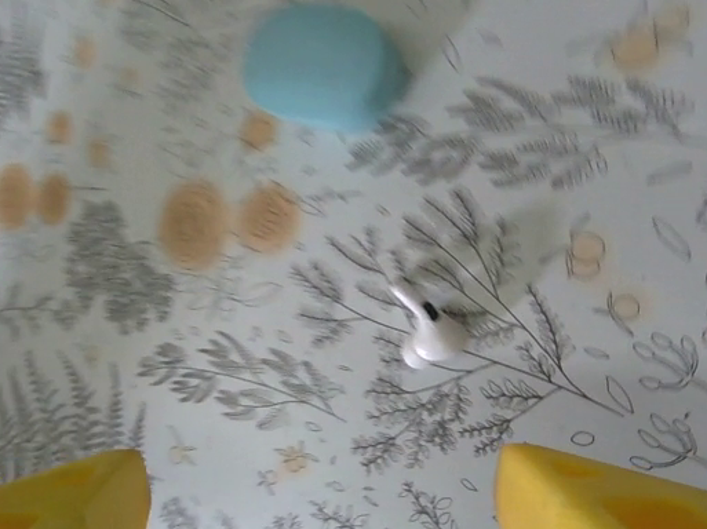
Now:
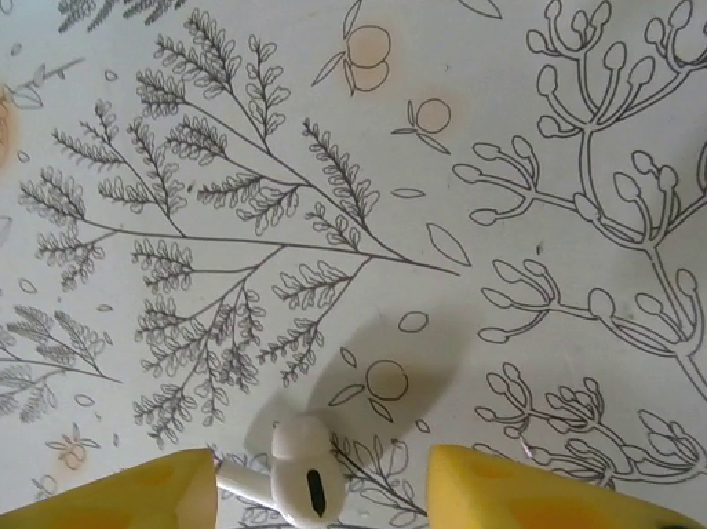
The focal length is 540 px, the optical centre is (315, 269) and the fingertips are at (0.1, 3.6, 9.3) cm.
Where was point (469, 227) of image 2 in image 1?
[637, 387]
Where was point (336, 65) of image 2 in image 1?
[561, 254]
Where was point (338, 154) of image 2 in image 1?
[549, 313]
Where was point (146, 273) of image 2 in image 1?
[382, 353]
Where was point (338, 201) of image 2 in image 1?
[542, 344]
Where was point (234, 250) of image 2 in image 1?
[456, 355]
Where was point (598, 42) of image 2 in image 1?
out of view
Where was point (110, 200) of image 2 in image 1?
[364, 295]
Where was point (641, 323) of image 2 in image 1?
out of view
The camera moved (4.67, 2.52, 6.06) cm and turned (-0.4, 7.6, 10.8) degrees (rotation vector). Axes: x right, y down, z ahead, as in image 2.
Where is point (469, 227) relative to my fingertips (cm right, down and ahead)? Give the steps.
In image 1: (637, 387)
Lens distortion: small
Without the rotation = (637, 387) rotated by (0.4, -7.6, -10.8) degrees = (561, 324)
Parallax in y = 324 - 227 = 97 px
Pixels from centre = 324 - 269 = 55 px
Depth = (focal length * move down - pixels from centre * move ahead) / parallax = (540 * 2.52 - 55 * 6.06) / 97 = (1360.8 - 333.3) / 97 = 1027.5 / 97 = 10.6 cm
Right of the camera = (x - centre x) * depth / focal length = (469 - 315) * 10.6 / 540 = 3.0 cm
Down from the camera = (y - centre y) * depth / focal length = (227 - 269) * 10.6 / 540 = -0.8 cm
From the fingertips = (right, down, depth) - fingertips = (3.0, -0.8, 10.6) - (0.1, 3.6, 9.3) = (2.9, -4.4, 1.3) cm
Would closing now pinch that exact spot? no
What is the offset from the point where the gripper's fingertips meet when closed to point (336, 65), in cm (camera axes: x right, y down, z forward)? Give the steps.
In image 1: (561, 254)
Lens distortion: small
Without the rotation = (561, 254) rotated by (0.4, -7.6, -10.8) degrees = (472, 214)
Parallax in y = 214 - 65 = 149 px
Pixels from centre = 214 - 269 = -55 px
Depth = (focal length * move down - pixels from centre * move ahead) / parallax = (540 * 2.52 - (-55) * 6.06) / 149 = (1360.8 - (-333.3)) / 149 = 1694.1 / 149 = 11.4 cm
Right of the camera = (x - centre x) * depth / focal length = (336 - 315) * 11.4 / 540 = 0.4 cm
Down from the camera = (y - centre y) * depth / focal length = (65 - 269) * 11.4 / 540 = -4.3 cm
From the fingertips = (right, down, depth) - fingertips = (0.4, -4.3, 11.4) - (0.1, 3.6, 9.3) = (0.3, -7.9, 2.1) cm
Would closing now pinch that exact spot? no
